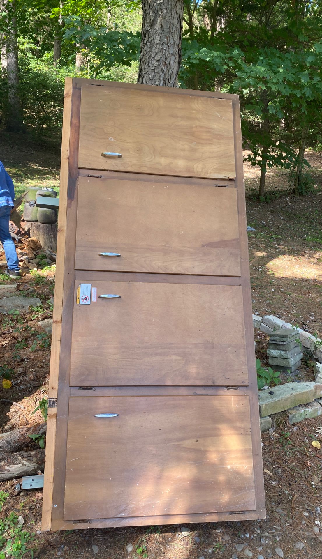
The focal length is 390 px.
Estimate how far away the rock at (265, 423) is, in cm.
276.4
